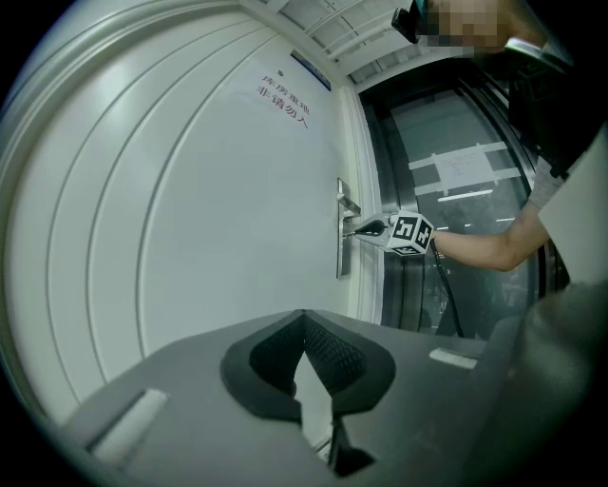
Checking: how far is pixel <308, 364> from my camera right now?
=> 29.0 centimetres
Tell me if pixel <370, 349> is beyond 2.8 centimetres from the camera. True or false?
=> true
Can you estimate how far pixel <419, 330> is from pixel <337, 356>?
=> 85.6 centimetres
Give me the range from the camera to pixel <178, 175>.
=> 16.3 centimetres
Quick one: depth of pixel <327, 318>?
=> 9.1 centimetres
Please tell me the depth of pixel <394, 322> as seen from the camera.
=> 63.0 centimetres
